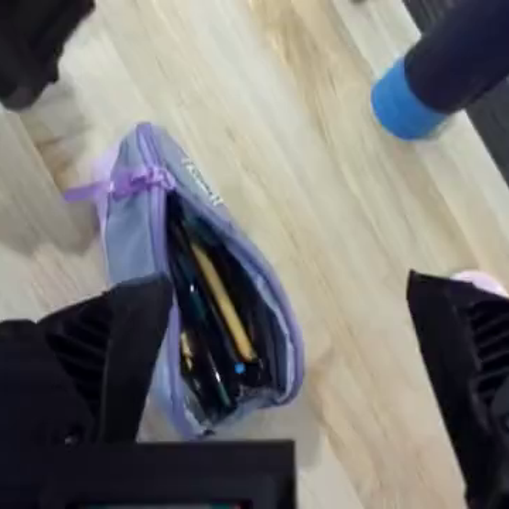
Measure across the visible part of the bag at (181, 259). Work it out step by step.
Real span ~ 20.2 cm
Edge pixels: (128, 135), (248, 413)
Span in the image = sqrt((248 - 128)**2 + (413 - 135)**2) = 303 px
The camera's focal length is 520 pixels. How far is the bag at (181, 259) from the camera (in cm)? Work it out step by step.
Distance = focal length * real span / span in the image = 520 * 20.2 / 303 = 34.7 cm
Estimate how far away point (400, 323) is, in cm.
46.0
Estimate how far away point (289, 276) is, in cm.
43.1
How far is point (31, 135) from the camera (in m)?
0.383
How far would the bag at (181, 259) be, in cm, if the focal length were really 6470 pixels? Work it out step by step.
Distance = focal length * real span / span in the image = 6470 * 20.2 / 303 = 431.3 cm
